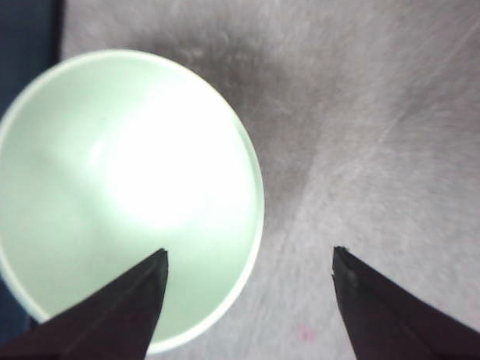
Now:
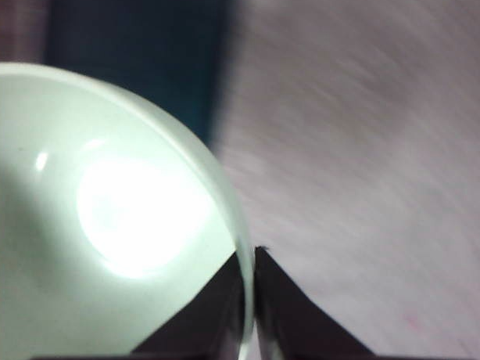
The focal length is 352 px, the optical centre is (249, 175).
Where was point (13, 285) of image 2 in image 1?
out of view
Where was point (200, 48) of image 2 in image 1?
[11, 56]
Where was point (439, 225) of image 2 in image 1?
[311, 209]
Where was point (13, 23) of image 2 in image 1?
out of view
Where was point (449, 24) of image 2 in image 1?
out of view
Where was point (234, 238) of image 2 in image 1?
moved
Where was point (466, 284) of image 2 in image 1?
hidden
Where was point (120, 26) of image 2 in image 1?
out of view
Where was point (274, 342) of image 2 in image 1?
on the gripper
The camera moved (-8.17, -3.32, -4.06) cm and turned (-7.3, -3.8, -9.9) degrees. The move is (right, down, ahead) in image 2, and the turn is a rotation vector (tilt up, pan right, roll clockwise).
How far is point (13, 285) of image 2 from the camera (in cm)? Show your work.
Same point in image 1: out of view, so can't triangulate
Estimated depth ~ 14.9 cm
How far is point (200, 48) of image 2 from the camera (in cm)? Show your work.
Same point in image 1: (11, 56)
Lens distortion: small
Corrected for the turn = (11, 56) rotated by (7.3, 3.8, 9.9) degrees = (59, -29)
Disparity in x = 59 - 200 = -141 px
Pixels from centre = 59 - 249 = -190 px
Depth = (focal length * move right - pixels from centre * move ahead) / disparity = (352 * (-8.17) - (-190) * (-4.06)) / (-141) = (-2875.84 - 771.4) / (-141) = -3647.24 / (-141) = 25.9 cm
